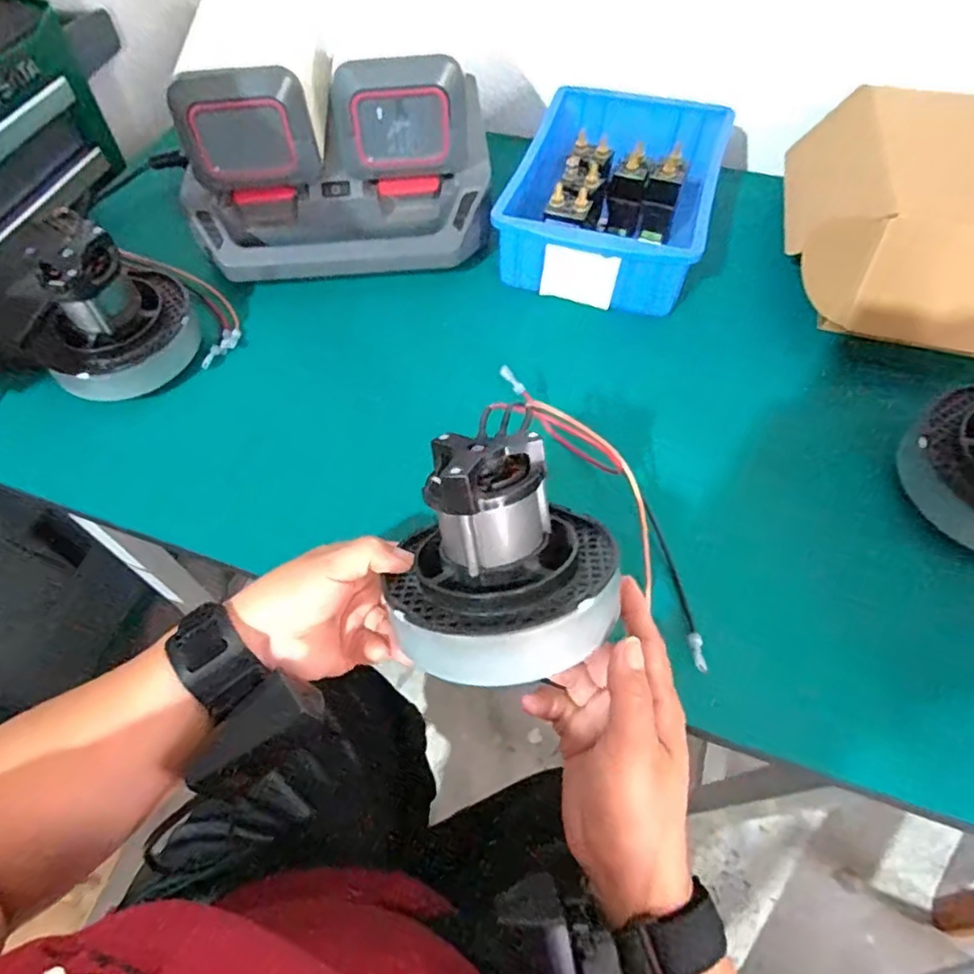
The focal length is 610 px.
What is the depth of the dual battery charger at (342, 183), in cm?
53.6
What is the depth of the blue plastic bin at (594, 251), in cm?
58.0
